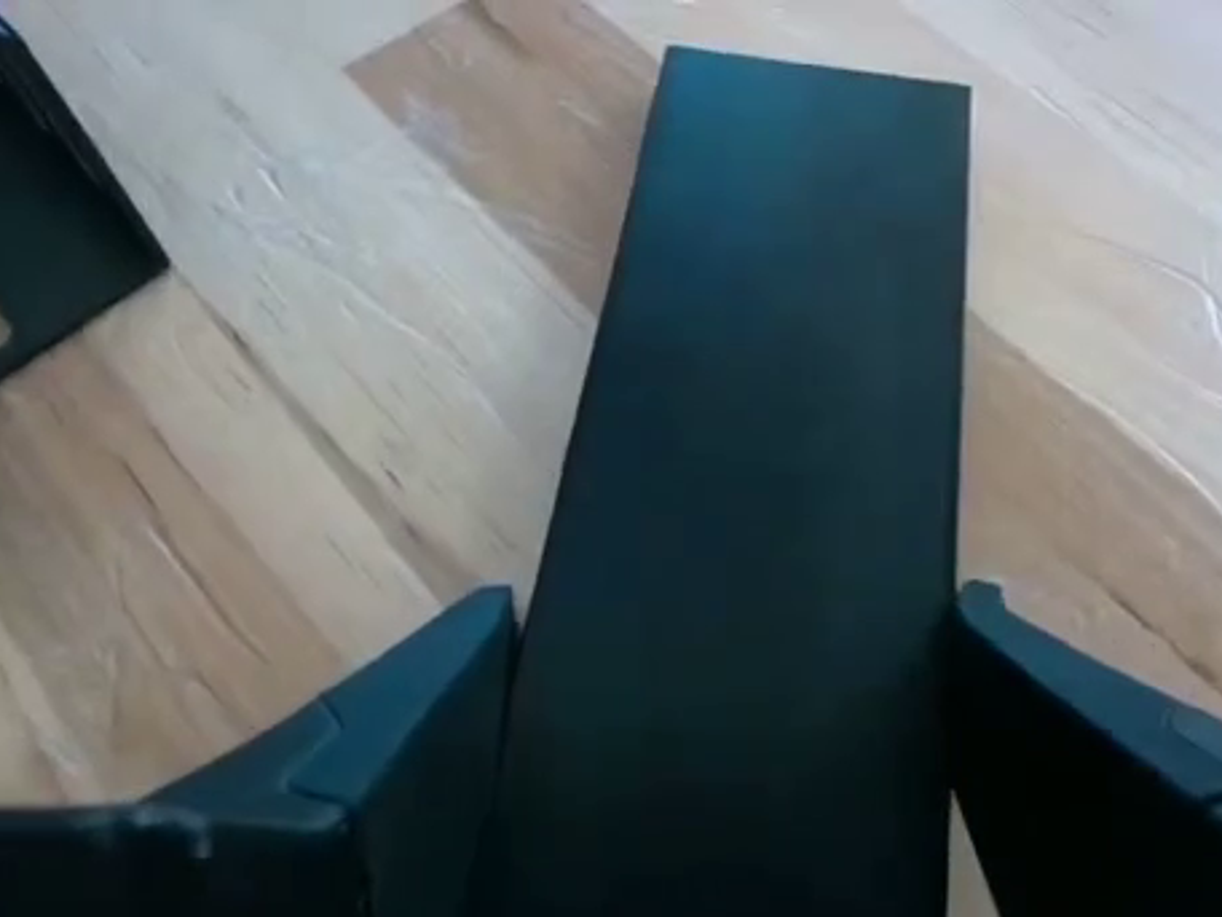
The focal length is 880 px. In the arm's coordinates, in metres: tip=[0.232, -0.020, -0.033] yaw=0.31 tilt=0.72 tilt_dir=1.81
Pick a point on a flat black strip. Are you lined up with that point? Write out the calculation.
Flat black strip: at (778, 403)
Spot straight below the gripper: (727, 633)
Gap right in the picture ≈ 0.005 m
Gap up in the picture ≈ 0.026 m
Picture right, in the arm's axes = (cos(yaw), sin(yaw)) = (cos(0.31), sin(0.31)) = (0.952, 0.305)
Picture up, in the arm's axes = (-sin(yaw), cos(yaw)) = (-0.305, 0.952)
Move = gap right × picture right + gap up × picture up = 0.005 × (0.952, 0.305) + 0.026 × (-0.305, 0.952) = (-0.003, 0.026) m
Goal = tip + move = (0.232, -0.020) + (-0.003, 0.026) = (0.229, 0.006) m
Length of the move = √((-0.003)² + 0.026²) = 0.026 m
Lined up (within 0.02 m)? 0.026 ≥ 0.02, so no
